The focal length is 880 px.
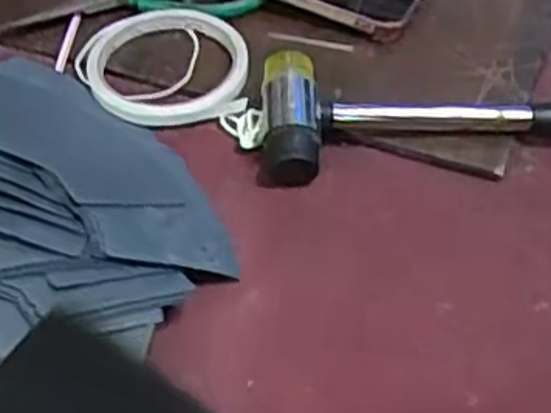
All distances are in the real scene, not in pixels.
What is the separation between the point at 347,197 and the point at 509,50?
0.142m

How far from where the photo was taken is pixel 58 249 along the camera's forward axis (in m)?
0.373

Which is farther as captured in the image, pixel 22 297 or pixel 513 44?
pixel 513 44

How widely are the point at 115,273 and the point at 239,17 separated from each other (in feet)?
0.719

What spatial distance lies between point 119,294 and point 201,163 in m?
0.112

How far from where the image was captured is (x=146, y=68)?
0.499 meters

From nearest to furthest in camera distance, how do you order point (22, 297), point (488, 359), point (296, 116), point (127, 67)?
point (22, 297), point (488, 359), point (296, 116), point (127, 67)

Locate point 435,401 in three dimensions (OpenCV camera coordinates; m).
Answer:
(0.067, 0.081, 0.378)

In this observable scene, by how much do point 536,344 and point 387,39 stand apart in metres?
0.195

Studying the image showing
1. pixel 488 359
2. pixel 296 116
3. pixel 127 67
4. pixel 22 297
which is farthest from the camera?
pixel 127 67

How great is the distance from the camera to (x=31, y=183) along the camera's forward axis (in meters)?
0.388

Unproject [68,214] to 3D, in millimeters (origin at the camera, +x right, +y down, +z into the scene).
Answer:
(-91, 3, 385)

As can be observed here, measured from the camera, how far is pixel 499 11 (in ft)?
1.741

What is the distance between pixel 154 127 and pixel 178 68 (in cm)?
4.7

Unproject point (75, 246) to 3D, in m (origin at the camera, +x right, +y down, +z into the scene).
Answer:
(-0.086, 0.017, 0.376)

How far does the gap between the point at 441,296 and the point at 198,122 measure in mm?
158

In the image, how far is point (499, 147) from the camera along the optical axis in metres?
0.460

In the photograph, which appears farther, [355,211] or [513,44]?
[513,44]

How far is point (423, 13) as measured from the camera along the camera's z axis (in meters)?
0.516

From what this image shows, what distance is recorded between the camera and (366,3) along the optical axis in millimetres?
650

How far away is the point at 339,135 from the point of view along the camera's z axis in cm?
46.5

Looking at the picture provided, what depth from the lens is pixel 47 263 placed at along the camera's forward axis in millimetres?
368

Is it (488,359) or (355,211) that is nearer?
(488,359)
